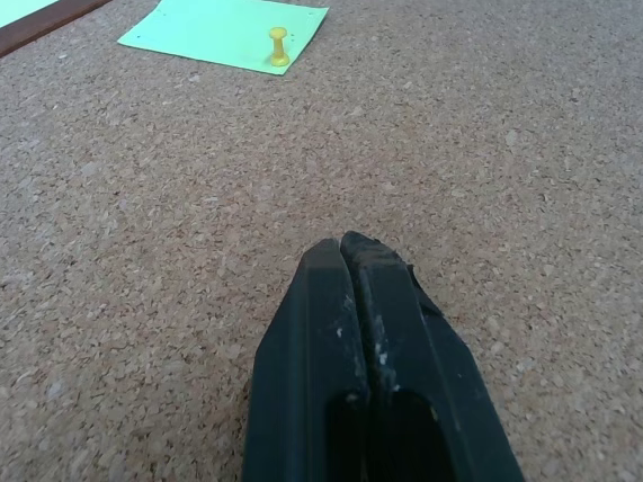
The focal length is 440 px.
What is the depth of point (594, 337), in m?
0.10
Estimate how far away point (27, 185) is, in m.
0.13
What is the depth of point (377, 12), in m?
0.20
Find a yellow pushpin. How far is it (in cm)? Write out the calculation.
Location: (278, 45)
Opposite edges: (278, 27), (280, 66)
Apparent size = sqrt((280 - 278)^2 + (66 - 27)^2) = 39 px
Actual size ≈ 1.4 cm
Depth = focal length * actual size / apparent size = 440 * 1.4 / 39 = 15.8 cm
